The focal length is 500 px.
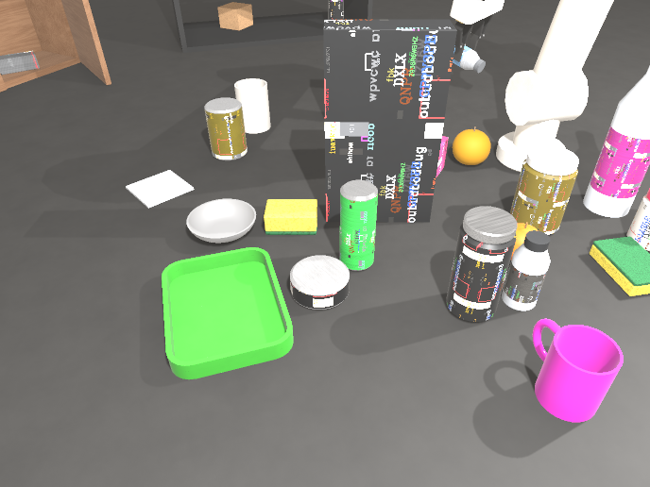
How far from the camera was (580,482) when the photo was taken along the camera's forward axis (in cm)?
49.8

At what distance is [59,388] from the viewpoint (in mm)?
598

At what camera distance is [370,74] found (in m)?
0.697

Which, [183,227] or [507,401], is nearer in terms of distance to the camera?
[507,401]

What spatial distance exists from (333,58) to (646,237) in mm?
558

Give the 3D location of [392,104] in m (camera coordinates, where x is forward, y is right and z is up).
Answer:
(0.723, 0.099, 0.204)

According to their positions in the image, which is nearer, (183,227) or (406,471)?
(406,471)

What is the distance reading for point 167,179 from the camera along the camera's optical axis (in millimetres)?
967

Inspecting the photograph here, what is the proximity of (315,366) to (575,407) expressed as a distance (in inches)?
11.70

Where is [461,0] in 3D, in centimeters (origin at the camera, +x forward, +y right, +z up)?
(109.5, 30.4, 54.3)

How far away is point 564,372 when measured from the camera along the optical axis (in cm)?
51.9

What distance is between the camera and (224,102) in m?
0.998

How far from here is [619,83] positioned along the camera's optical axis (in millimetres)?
1362

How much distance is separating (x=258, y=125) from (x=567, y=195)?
0.667 meters

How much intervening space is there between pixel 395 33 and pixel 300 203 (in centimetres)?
30.9

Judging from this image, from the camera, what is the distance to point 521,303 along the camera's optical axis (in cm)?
67.8

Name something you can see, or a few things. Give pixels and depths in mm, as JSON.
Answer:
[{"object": "tile", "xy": [159, 188], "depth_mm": 943}, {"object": "mug", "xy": [569, 381], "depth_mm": 520}, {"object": "bottle", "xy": [634, 134], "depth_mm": 767}]
